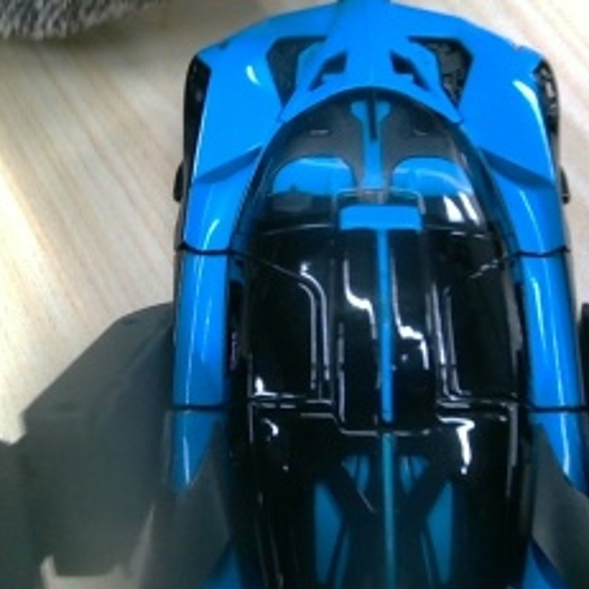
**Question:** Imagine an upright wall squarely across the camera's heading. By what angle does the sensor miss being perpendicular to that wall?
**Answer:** 20 degrees

